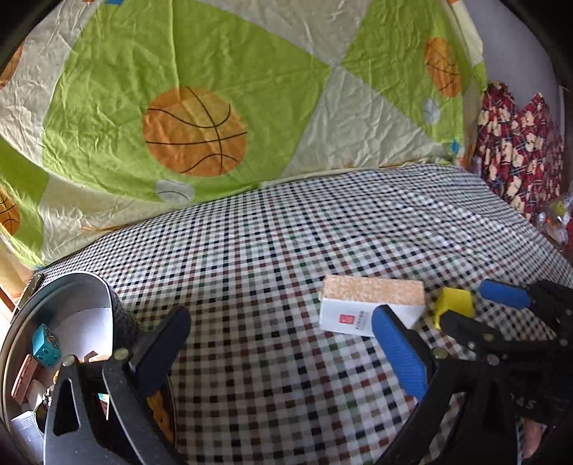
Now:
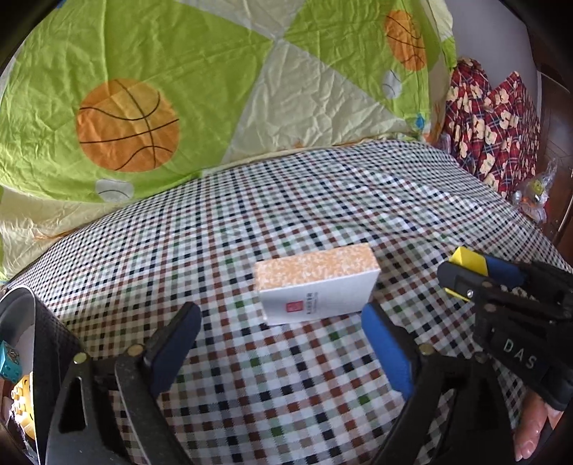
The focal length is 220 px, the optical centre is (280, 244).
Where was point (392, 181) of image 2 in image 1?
[433, 203]
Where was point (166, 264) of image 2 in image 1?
[240, 264]
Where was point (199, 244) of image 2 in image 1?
[271, 248]
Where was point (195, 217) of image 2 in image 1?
[263, 224]
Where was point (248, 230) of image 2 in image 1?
[316, 239]
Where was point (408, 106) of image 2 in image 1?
[444, 131]
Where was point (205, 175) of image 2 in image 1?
[265, 186]
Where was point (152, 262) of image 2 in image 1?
[225, 261]
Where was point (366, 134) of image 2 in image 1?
[408, 157]
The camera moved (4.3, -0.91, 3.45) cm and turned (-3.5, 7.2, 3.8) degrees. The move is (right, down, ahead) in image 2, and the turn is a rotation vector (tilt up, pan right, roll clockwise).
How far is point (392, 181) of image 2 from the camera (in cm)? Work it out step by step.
In image 1: (433, 203)
Lens distortion: too large to triangulate
Depth ~ 28.0 cm
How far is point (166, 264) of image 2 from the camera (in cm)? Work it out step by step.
In image 1: (240, 264)
Lens distortion: too large to triangulate
Depth ~ 20.2 cm
